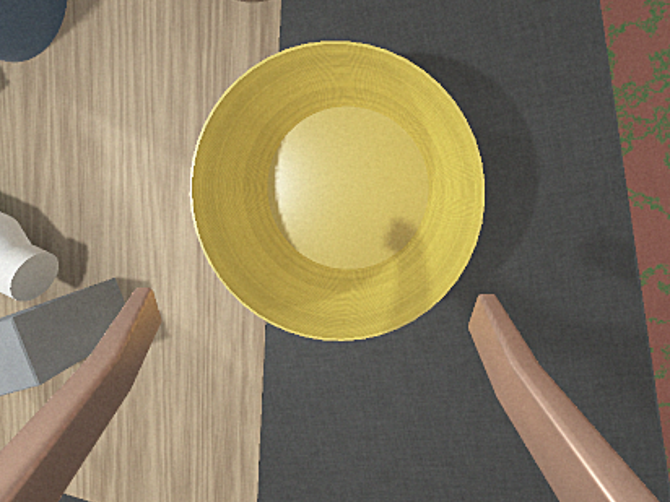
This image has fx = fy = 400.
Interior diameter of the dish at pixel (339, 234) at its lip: 11.5 cm
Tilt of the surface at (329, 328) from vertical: 15°
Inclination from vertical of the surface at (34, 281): 0°
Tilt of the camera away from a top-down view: 17°
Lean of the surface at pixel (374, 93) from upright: 21°
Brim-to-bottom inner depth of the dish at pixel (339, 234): 4.7 cm
